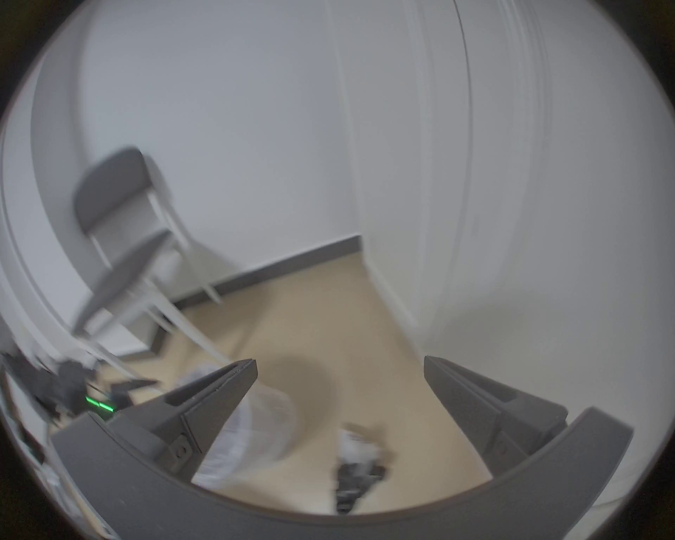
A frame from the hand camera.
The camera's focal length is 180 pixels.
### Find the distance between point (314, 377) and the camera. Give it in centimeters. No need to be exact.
About 49 centimeters

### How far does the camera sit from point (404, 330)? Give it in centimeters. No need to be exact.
About 55 centimeters

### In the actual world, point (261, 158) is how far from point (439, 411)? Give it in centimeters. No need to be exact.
About 94 centimeters

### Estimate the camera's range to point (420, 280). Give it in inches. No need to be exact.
About 13 inches

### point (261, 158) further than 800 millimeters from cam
No

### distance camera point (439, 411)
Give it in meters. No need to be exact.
About 0.35 meters

